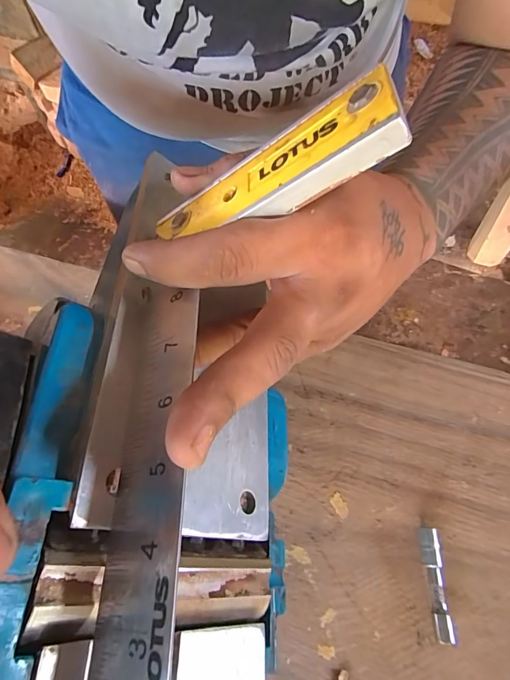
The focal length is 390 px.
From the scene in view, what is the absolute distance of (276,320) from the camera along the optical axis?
0.500 feet

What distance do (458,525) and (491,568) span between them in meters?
0.029

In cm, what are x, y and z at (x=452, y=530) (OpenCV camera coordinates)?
(13.4, 12.9, 26.1)

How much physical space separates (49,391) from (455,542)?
26.5cm

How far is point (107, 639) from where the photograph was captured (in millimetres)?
122

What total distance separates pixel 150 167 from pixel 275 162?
0.102m

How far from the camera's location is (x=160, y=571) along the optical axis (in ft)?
0.391

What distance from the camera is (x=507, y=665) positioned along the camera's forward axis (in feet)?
0.745

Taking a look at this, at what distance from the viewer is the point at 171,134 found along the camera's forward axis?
1.170 feet

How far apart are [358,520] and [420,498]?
47mm

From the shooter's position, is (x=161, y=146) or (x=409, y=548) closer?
(x=409, y=548)

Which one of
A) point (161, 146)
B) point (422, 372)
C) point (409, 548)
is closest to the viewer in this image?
point (409, 548)

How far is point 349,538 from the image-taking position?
10.41 inches

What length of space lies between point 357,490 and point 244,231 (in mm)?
211

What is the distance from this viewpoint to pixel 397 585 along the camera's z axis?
248 mm

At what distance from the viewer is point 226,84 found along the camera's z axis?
0.309m

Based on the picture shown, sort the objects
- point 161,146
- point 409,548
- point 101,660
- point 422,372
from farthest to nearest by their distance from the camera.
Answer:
point 161,146 > point 422,372 > point 409,548 > point 101,660

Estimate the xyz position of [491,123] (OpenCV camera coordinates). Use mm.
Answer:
(152, -139, 248)

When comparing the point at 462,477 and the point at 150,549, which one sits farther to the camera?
the point at 462,477

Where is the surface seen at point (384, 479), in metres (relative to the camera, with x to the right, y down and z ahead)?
(0.093, 0.101, 0.279)

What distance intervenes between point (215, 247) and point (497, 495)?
0.854 ft

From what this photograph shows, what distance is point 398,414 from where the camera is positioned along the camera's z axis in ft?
0.986

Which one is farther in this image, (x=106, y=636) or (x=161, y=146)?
(x=161, y=146)
